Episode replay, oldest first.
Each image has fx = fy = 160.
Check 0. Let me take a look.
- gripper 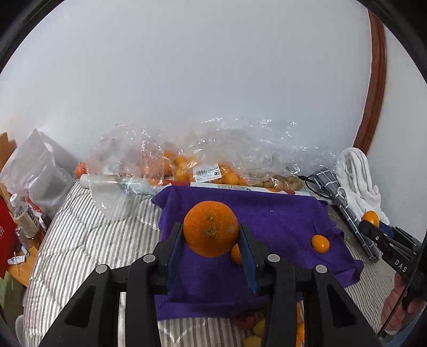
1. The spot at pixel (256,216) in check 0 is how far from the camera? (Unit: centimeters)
Approximately 31 cm.
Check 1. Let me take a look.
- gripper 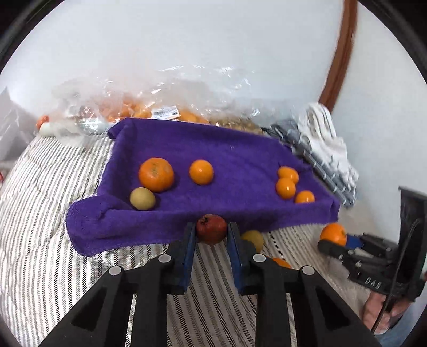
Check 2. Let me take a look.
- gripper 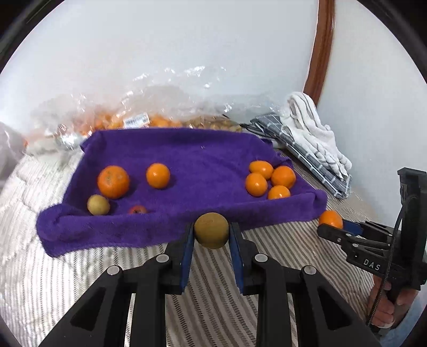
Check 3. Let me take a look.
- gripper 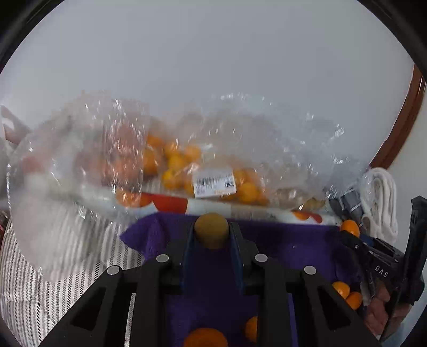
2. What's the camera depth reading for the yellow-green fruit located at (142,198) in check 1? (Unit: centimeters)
Approximately 15 cm.
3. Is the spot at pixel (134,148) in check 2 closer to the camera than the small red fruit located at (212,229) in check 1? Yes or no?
No.
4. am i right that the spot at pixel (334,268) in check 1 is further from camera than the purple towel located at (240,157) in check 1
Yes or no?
No.
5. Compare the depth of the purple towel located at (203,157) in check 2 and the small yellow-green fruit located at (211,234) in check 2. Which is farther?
The purple towel.
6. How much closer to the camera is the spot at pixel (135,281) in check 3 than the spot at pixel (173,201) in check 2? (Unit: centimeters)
13 cm.
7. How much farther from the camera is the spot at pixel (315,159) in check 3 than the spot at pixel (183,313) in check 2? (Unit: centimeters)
15 cm.
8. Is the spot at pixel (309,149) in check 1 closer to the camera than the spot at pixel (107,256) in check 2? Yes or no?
No.
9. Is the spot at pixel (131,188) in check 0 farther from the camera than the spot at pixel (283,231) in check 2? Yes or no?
Yes.
